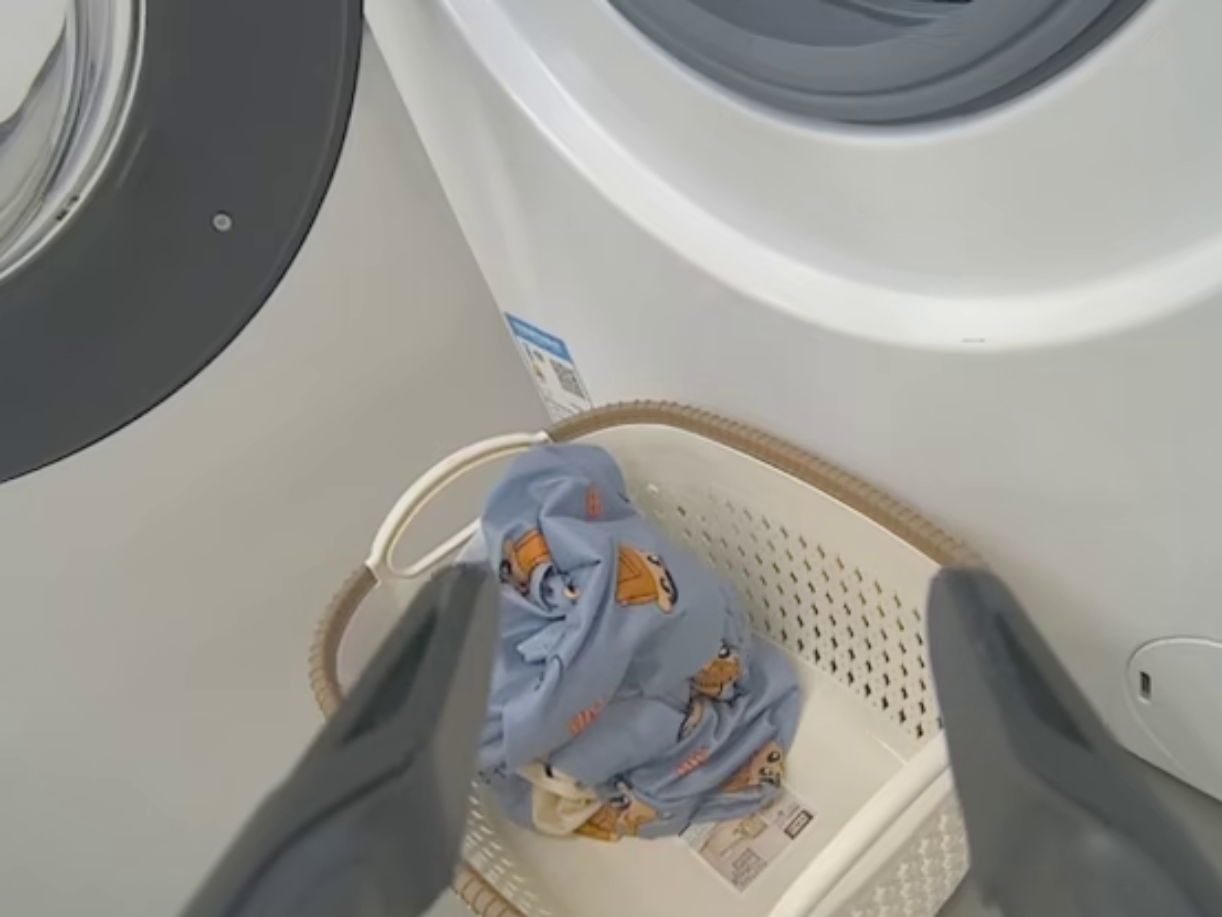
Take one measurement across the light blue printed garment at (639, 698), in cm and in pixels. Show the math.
Real size ≈ 14.5 cm
Edges: (638, 834), (641, 516)
Apparent size = √((641 - 638)² + (834 - 516)²) = 318 px
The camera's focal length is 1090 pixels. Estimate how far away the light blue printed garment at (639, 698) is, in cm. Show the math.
Depth = focal length · real size / apparent size = 1090 · 14.5 / 318 = 49.7 cm
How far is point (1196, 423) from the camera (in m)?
0.317
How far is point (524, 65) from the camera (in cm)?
48.4
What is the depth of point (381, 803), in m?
0.069
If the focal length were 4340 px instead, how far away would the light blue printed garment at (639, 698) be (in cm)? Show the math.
Depth = focal length · real size / apparent size = 4340 · 14.5 / 318 = 197.9 cm
